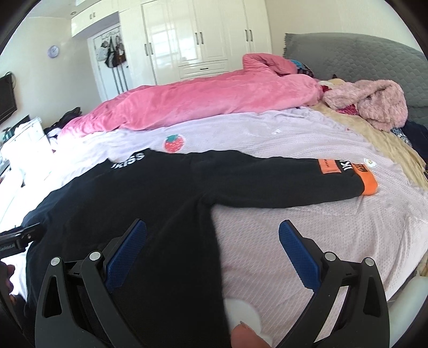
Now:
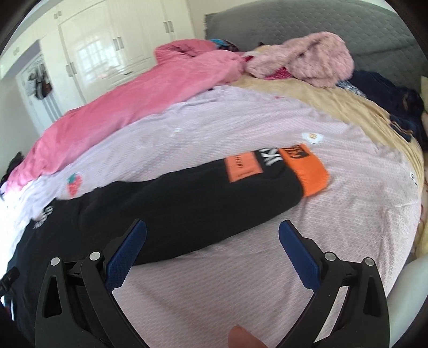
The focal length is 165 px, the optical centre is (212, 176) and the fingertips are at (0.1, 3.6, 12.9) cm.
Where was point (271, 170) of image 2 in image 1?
[345, 173]
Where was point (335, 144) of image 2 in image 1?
[383, 171]
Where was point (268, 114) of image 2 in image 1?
[343, 139]
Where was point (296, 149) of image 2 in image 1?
[360, 166]
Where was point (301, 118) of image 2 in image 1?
[364, 148]
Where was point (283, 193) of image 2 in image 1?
[352, 187]
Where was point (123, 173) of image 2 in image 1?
[235, 147]
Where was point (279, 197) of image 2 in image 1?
[351, 188]
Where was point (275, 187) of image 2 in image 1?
[349, 182]
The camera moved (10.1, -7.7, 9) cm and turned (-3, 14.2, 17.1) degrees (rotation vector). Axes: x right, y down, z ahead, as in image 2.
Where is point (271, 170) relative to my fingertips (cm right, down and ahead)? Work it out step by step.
Same point in image 1: (345, 173)
Lens distortion: too large to triangulate
Depth by eye: about 19.7 cm
Right of the camera: about 7.4 cm
Down from the camera: about -0.7 cm
From the fingertips = (right, down, depth) - fingertips = (7.4, -0.7, 19.7) - (0.1, 3.6, 12.9) = (7.3, -4.3, 6.8) cm
Between the fingers? no
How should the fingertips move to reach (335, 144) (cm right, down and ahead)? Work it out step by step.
Same point in image 1: (383, 171)
Lens distortion: too large to triangulate
Depth by eye: about 21.1 cm
Right of the camera: about 20.1 cm
Down from the camera: about -5.2 cm
From the fingertips = (right, down, depth) - fingertips = (20.1, -5.2, 21.1) - (0.1, 3.6, 12.9) = (20.0, -8.8, 8.2) cm
Between the fingers? no
